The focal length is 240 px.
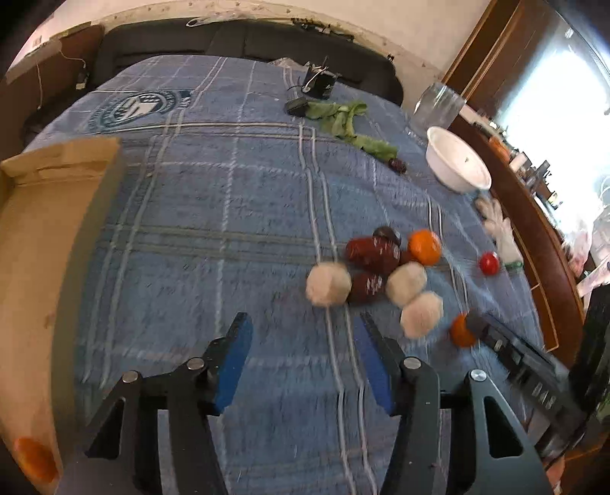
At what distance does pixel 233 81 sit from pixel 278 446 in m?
0.478

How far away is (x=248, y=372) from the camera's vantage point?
117mm

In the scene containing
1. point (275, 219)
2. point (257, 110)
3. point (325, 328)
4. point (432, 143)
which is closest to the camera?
point (325, 328)

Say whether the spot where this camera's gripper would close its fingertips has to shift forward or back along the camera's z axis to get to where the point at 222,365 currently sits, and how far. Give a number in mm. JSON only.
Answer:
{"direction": "back", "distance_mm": 57}

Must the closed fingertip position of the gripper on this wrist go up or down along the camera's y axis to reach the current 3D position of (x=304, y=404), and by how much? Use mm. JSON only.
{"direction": "down", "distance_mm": 50}

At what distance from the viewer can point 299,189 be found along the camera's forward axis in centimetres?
20.2

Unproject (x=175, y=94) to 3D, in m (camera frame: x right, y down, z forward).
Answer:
(-0.189, -0.238, 0.244)

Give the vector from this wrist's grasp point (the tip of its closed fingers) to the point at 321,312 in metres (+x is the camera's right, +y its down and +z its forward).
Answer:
(0.012, 0.002, 0.021)

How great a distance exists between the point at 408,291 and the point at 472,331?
6.4cm

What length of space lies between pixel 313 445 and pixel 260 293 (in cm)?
10.1

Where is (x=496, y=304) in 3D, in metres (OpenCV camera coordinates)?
(0.247, 0.062, 0.222)

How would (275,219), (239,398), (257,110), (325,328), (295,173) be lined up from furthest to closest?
(257,110)
(295,173)
(275,219)
(325,328)
(239,398)

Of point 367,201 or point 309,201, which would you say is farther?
point 367,201

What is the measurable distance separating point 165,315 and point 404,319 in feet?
0.531

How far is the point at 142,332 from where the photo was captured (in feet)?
0.350

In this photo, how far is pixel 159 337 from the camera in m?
0.110

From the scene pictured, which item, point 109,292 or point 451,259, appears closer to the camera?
point 109,292

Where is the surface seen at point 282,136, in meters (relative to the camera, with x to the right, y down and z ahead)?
(-0.024, -0.134, 0.236)

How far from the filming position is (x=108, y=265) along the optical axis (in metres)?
0.116

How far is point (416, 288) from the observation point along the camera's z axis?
6.32 inches

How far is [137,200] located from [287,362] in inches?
6.42

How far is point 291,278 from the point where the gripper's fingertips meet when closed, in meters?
0.035

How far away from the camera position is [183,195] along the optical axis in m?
0.163

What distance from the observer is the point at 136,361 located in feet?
0.317

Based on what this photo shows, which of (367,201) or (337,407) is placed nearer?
(337,407)

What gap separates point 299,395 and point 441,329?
0.450 ft

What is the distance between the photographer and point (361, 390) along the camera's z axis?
0.421 feet
